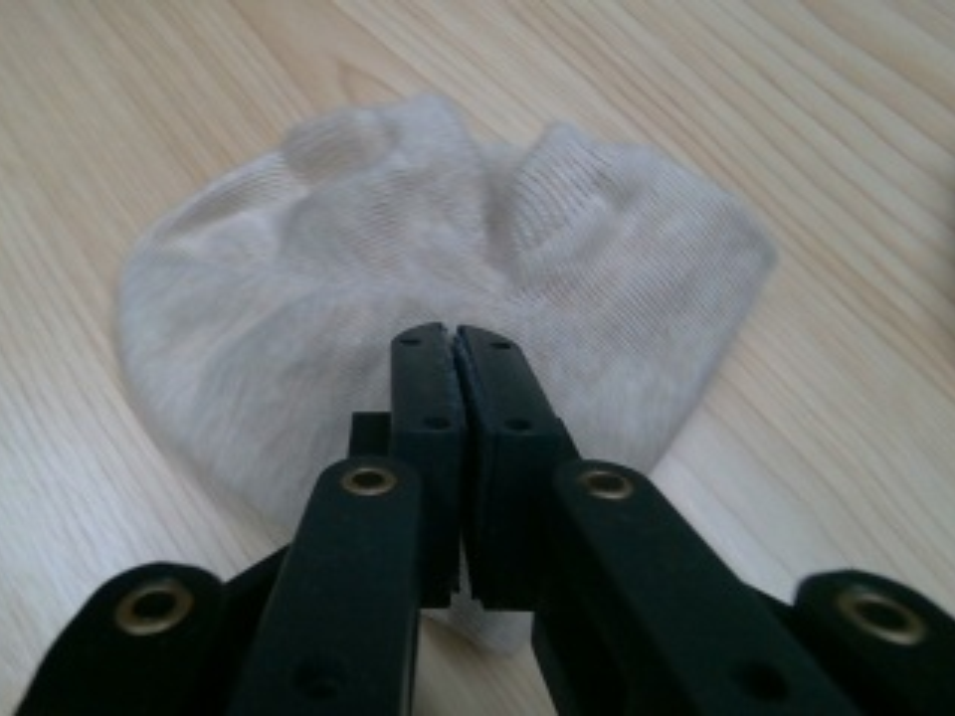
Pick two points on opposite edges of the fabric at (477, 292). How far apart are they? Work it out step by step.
Physical size ≈ 12.9 cm
Opposite edges: (120, 349), (768, 246)
Size in the image = √((768 - 120)² + (349 - 246)²) = 656 px
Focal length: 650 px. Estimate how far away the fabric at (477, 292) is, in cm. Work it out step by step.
Distance = focal length · physical size / size in the image = 650 · 12.9 / 656 = 12.8 cm
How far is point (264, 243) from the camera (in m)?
0.123
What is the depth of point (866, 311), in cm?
12.8
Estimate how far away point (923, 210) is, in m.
0.140
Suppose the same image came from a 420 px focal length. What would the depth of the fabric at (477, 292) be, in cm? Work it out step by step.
Distance = focal length · physical size / size in the image = 420 · 12.9 / 656 = 8.3 cm
